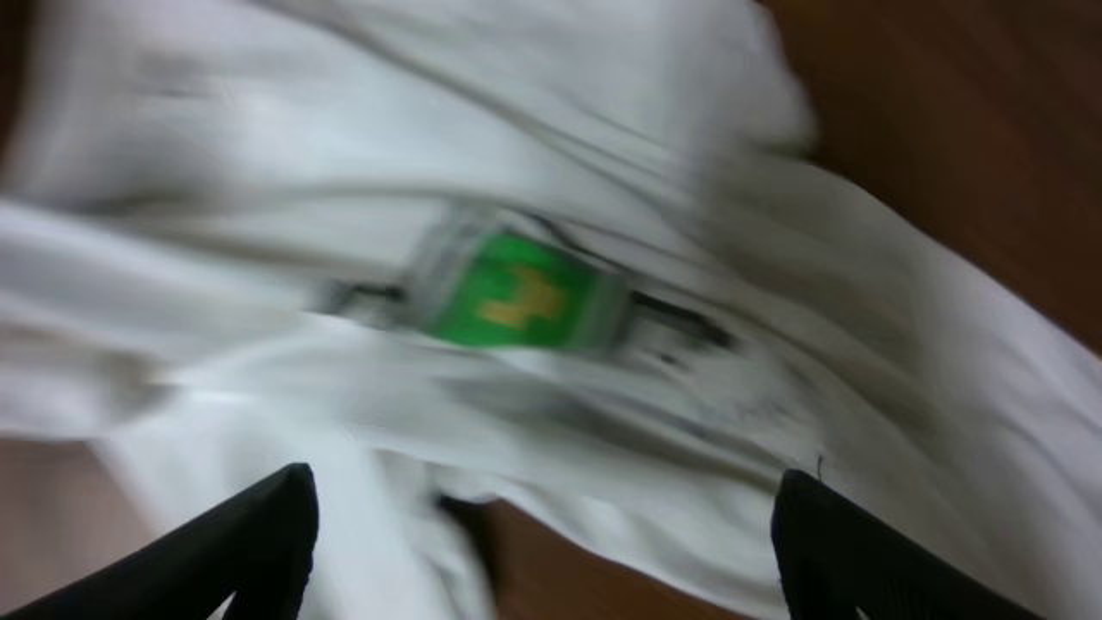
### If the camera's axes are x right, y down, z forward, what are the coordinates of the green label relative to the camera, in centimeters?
[-1.1, -0.1, 22.4]

